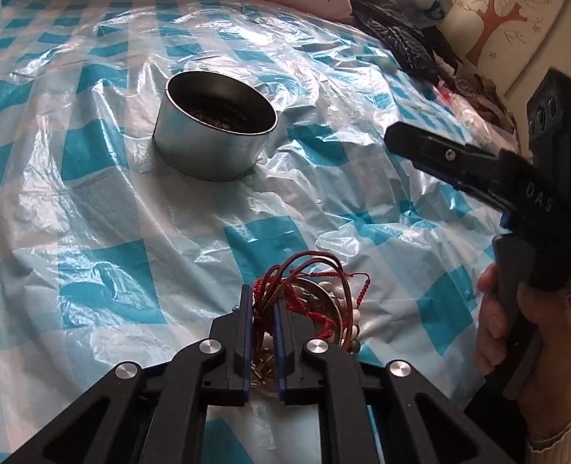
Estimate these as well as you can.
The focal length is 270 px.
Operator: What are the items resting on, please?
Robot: A crinkled blue and white checked sheet
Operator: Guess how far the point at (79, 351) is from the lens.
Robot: Approximately 8.0 cm.
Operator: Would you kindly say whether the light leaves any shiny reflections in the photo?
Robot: Yes, the light leaves bright, shiny reflections on the crinkled covering.
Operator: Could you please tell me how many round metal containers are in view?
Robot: There is one round metal container.
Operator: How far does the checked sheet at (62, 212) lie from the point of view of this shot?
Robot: Around 12.5 cm.
